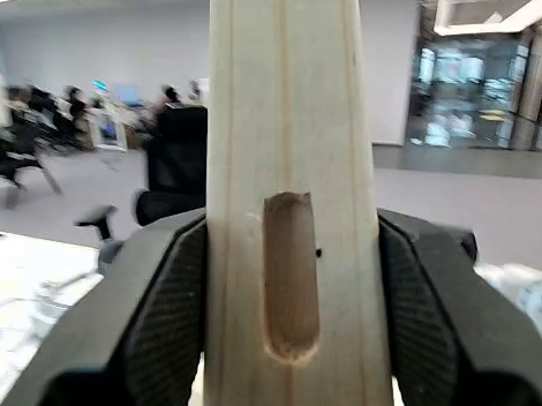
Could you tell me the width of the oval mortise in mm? 12mm
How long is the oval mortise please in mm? 37mm
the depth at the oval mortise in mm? 83mm
